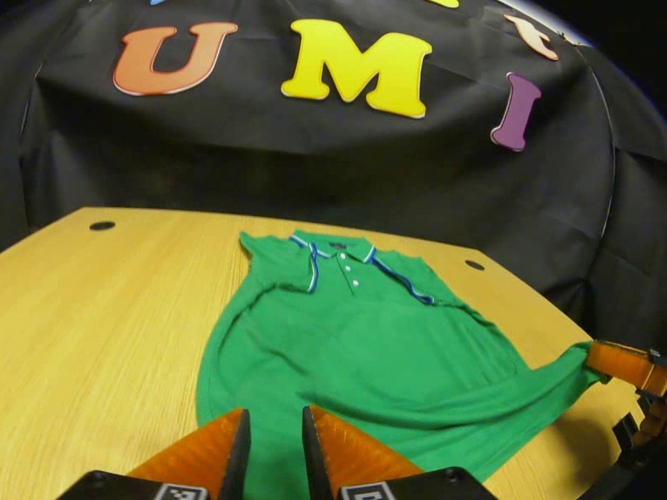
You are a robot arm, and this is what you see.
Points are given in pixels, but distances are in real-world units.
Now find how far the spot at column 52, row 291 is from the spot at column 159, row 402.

23 centimeters

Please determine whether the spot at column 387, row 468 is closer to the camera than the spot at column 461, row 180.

yep

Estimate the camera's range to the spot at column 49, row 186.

42 centimeters

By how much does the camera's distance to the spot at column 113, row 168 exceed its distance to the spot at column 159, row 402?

33 centimeters

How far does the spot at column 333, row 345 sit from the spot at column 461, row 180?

63 centimeters

